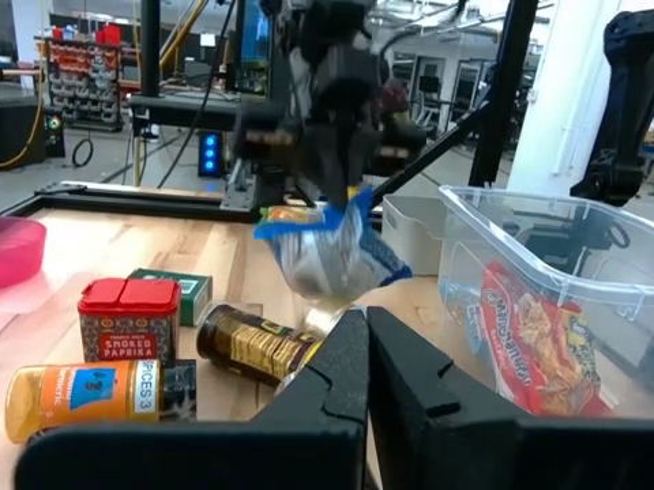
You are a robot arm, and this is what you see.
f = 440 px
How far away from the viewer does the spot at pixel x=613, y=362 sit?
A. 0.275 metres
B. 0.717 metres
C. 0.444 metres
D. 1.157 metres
A
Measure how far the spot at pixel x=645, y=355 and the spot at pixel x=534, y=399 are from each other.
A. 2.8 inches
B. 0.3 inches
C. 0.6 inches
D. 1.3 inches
A
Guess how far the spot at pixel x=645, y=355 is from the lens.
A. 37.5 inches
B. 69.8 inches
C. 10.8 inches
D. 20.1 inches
C
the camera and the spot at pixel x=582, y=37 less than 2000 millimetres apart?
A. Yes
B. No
B
